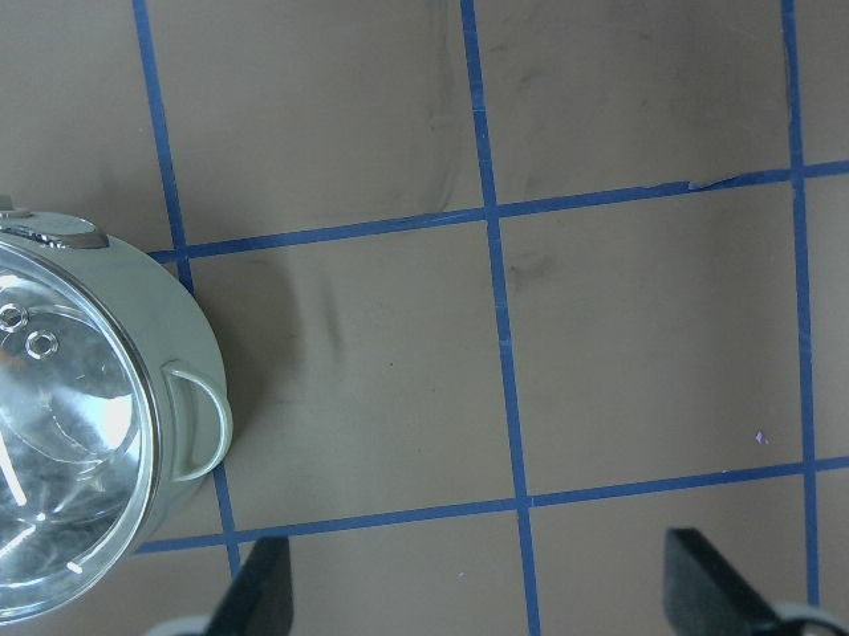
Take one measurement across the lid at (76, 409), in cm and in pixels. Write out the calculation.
True size ~ 19.1 cm
Endpoints: (76, 284), (76, 595)
Apparent size = 595 - 284 = 311 px
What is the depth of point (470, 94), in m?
0.461
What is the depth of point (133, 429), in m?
0.437
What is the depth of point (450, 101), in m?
0.461
